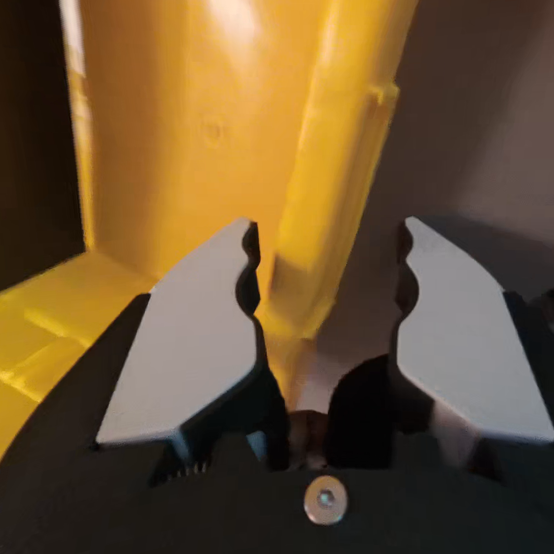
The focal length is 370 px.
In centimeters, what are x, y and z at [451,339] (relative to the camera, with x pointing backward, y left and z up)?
(-7.4, -3.8, -1.3)

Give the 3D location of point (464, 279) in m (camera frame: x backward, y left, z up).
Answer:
(-0.089, -0.050, 0.000)

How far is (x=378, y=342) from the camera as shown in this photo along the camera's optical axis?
172 millimetres

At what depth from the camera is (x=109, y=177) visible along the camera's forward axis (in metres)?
0.201

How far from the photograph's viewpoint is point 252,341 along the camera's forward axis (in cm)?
8.1

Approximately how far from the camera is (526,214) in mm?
116

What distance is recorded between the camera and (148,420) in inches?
2.74

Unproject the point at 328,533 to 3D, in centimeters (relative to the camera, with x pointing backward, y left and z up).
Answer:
(-4.9, -0.7, -3.2)

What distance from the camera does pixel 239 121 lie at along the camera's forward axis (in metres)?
0.151

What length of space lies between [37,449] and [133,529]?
0.026 meters

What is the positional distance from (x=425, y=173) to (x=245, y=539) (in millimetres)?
121

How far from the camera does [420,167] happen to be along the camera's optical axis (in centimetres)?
12.7

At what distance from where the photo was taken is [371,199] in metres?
0.142

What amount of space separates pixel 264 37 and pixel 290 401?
143 millimetres

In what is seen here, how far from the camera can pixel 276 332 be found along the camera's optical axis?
13.1cm
